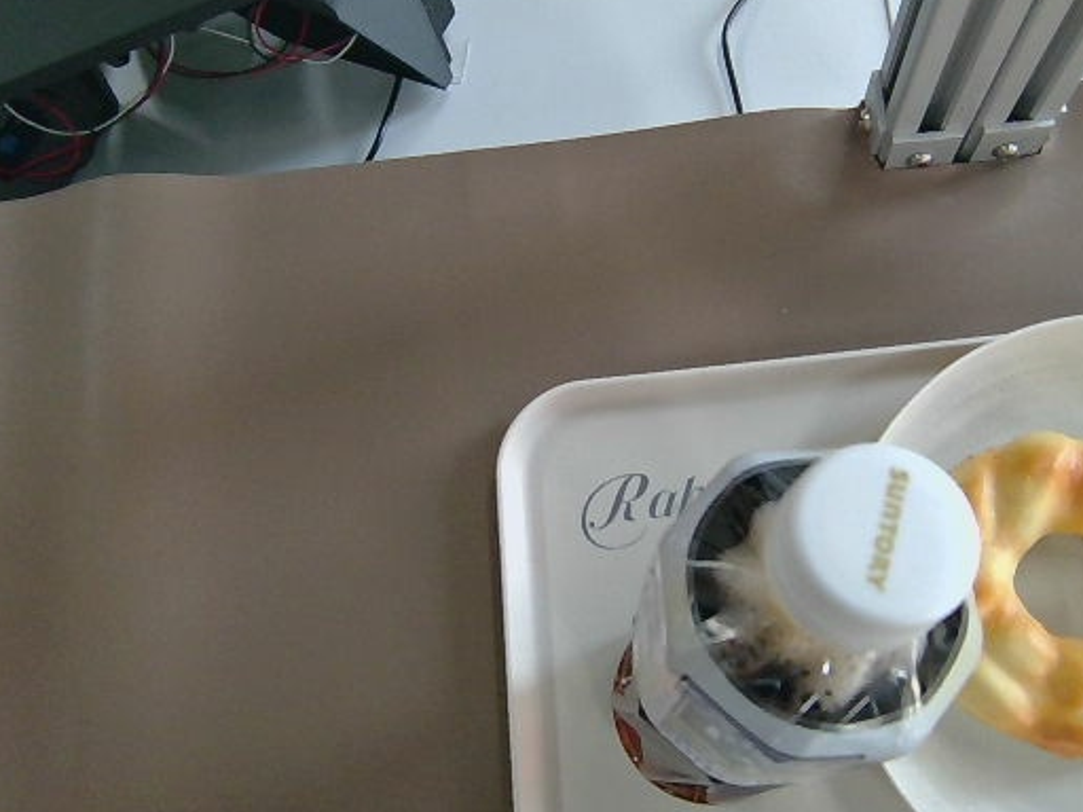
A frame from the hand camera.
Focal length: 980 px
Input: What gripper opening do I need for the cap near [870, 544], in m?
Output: 0.038m
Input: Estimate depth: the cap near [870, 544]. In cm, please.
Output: 17.5cm
